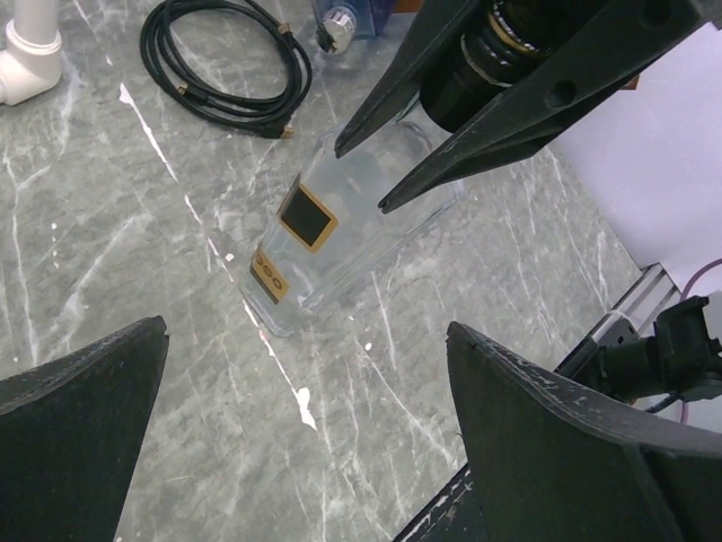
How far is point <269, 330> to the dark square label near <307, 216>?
Close to 14.7 centimetres.
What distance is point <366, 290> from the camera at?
I'd say 45.4 centimetres.
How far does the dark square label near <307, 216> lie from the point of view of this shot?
About 26.7 centimetres from the camera.
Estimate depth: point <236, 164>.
About 43.0 centimetres.
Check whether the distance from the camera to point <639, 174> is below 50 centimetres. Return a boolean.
false
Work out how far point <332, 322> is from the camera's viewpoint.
Its depth is about 42.1 centimetres.
